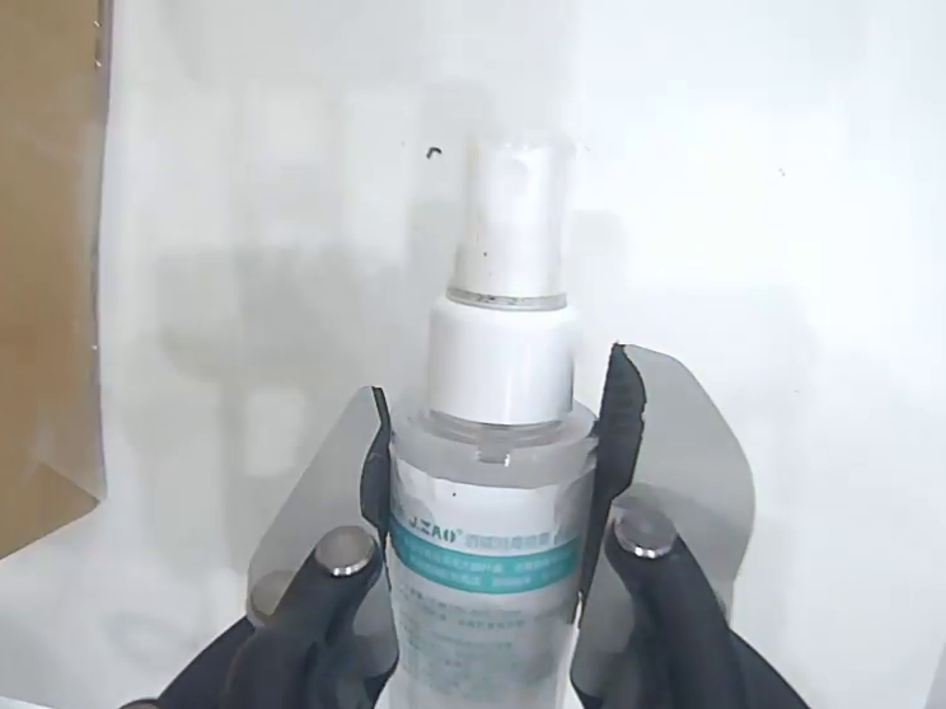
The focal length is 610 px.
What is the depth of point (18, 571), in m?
0.21
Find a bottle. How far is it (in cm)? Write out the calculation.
Position in the image: (492, 460)
Edge pixels: (392, 470), (591, 475)
Apparent size = sqrt((591 - 392)^2 + (475 - 470)^2) = 199 px
Physical size ≈ 3.4 cm
Depth = focal length * physical size / apparent size = 610 * 3.4 / 199 = 10.4 cm
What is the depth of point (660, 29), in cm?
14.9
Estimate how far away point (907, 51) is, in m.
0.14
